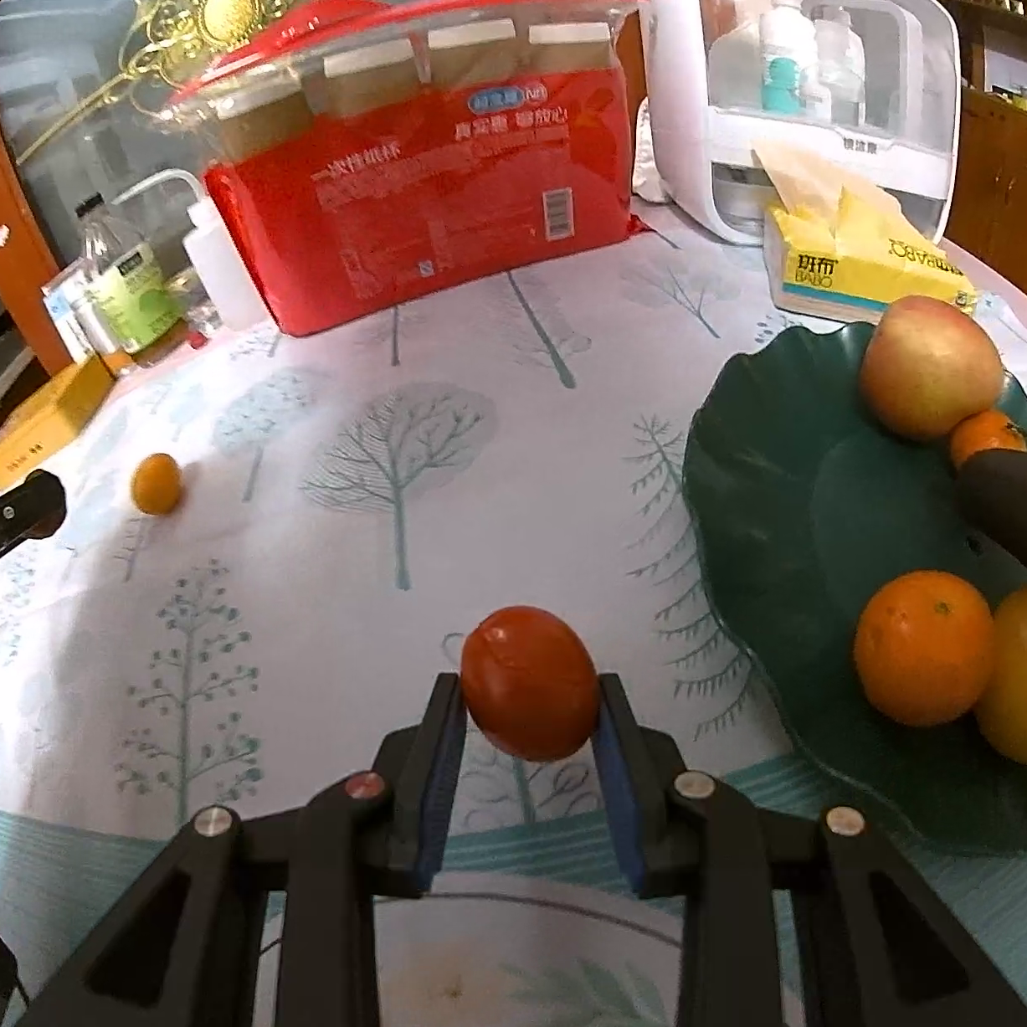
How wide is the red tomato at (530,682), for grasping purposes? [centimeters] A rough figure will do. 3
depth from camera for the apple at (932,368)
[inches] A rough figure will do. 5
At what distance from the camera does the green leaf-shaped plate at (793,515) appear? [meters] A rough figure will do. 0.17
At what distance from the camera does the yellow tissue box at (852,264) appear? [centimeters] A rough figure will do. 22
